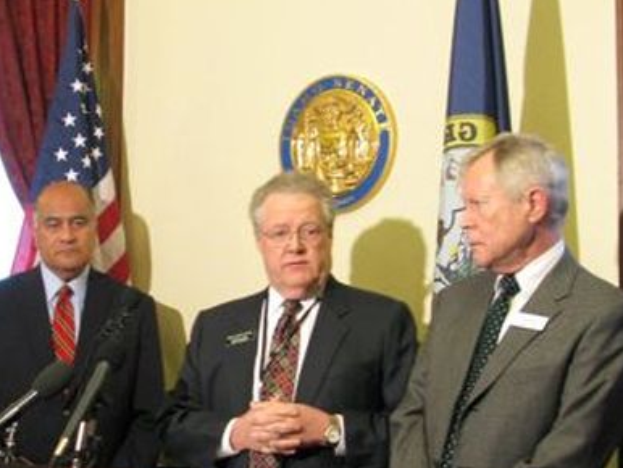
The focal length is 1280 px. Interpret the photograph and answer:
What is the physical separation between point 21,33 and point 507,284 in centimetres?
323

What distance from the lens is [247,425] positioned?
2.92 metres

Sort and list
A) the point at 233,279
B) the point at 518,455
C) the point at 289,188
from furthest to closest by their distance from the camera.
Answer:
1. the point at 233,279
2. the point at 289,188
3. the point at 518,455

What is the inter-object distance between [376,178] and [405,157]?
0.40ft

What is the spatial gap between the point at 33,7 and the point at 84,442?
306 cm

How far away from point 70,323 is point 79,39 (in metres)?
1.46

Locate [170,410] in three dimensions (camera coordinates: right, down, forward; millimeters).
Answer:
(-356, 446, 3215)

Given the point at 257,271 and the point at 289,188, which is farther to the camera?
the point at 257,271

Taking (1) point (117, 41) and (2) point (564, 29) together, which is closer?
(2) point (564, 29)

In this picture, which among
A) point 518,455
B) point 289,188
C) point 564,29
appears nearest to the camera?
point 518,455

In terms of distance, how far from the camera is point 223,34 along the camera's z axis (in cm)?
472

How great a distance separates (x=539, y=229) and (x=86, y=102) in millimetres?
2469

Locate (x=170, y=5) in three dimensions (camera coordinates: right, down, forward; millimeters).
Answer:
(-537, -866, 4910)

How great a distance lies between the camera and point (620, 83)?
3696 millimetres

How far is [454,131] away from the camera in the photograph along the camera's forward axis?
11.9ft

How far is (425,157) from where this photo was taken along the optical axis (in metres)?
4.14

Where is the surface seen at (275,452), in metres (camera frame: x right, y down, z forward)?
(-0.08, 0.50, 2.92)

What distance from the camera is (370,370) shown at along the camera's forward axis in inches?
121

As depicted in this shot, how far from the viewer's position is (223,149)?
4.66 metres

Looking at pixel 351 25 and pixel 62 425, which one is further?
pixel 351 25

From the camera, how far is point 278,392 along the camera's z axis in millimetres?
3084

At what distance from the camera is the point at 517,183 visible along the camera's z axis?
2673mm

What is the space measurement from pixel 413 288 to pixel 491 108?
74cm
